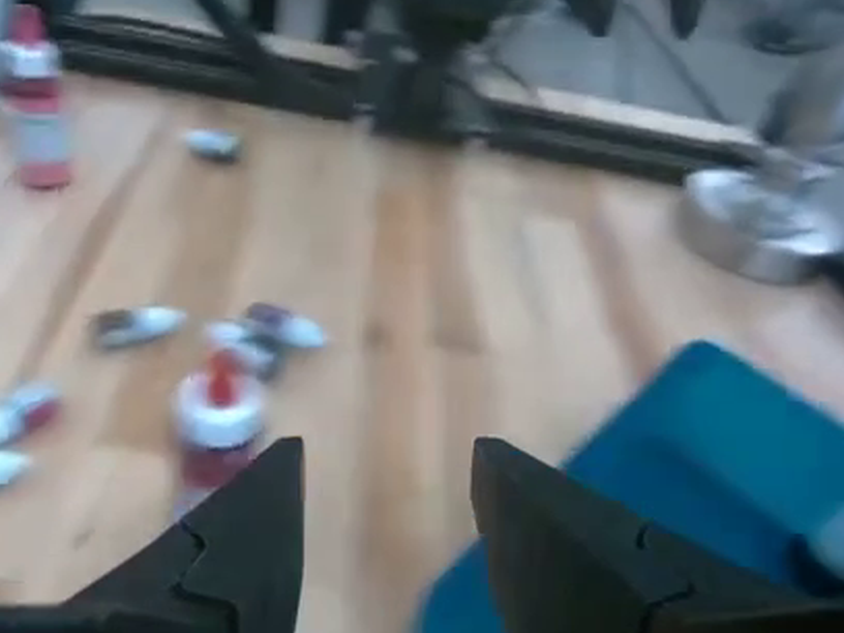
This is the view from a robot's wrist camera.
1. How far is the red-capped food coloring bottle at [29, 54] from my fingertips? No need to be exact.
Around 42 centimetres, I'd say.
